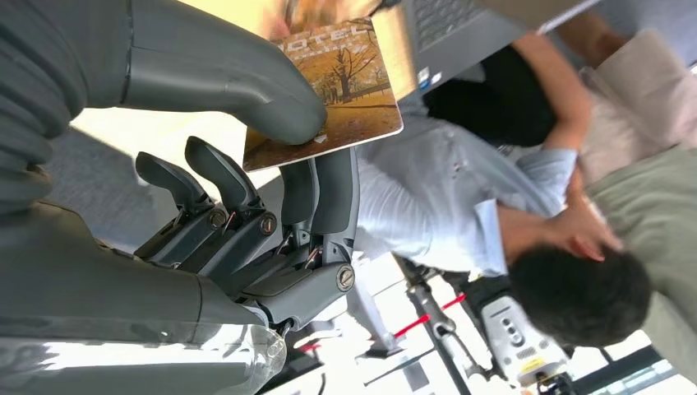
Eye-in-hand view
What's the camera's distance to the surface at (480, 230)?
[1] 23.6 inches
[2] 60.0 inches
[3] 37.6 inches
[1]
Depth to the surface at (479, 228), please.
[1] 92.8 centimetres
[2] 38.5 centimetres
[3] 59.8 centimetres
[3]
